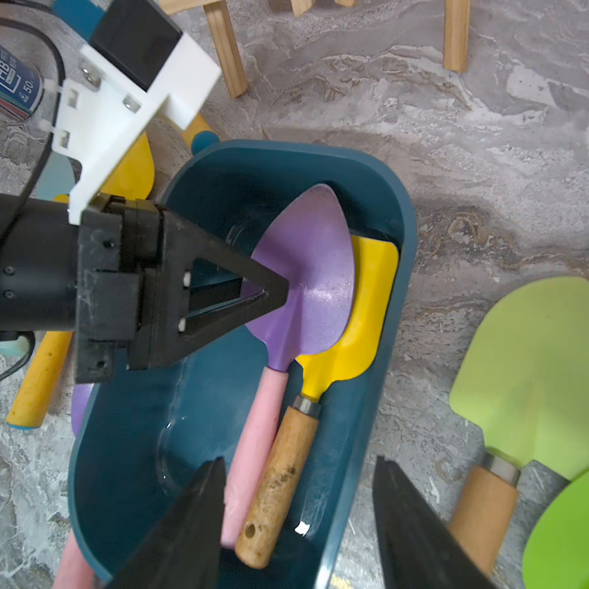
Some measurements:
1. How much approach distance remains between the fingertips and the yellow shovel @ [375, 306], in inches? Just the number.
4.5
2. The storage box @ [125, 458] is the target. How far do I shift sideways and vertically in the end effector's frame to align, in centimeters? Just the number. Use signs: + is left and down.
(11.9, 10.6)
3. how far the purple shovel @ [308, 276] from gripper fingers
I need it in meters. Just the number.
0.132
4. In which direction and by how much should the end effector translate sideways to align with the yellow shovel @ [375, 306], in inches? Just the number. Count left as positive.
-1.7
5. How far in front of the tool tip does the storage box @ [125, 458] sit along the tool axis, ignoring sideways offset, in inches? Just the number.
3.4
